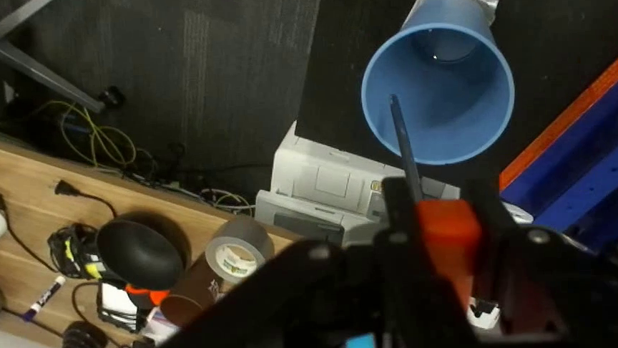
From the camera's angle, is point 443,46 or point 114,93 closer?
point 443,46

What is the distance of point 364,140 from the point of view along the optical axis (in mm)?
514

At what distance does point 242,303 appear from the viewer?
10.3 centimetres

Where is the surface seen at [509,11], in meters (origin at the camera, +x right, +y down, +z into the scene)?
(0.160, -0.130, 0.412)

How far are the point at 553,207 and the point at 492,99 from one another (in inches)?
4.66

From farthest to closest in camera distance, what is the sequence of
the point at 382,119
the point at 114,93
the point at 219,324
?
the point at 114,93
the point at 382,119
the point at 219,324

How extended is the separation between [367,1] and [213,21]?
4.391ft

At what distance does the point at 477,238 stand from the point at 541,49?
34.3cm

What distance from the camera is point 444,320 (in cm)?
8.7

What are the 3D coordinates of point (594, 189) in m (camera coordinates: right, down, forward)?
(0.218, 0.012, 0.384)

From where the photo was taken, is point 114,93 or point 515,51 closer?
point 515,51

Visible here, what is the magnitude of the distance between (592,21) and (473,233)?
1.143 feet

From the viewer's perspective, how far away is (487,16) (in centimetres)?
41.5

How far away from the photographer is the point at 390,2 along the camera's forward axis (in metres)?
0.437

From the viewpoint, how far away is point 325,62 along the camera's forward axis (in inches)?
19.20

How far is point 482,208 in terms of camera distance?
14.0 centimetres

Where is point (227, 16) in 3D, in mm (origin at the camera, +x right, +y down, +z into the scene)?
(-249, -483, 1670)

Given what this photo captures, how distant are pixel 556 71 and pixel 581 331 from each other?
395 mm

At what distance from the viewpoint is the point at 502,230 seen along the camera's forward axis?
0.126 m

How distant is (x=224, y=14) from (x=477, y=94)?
141.3cm

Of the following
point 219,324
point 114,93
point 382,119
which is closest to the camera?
point 219,324

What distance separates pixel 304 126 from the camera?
533 millimetres
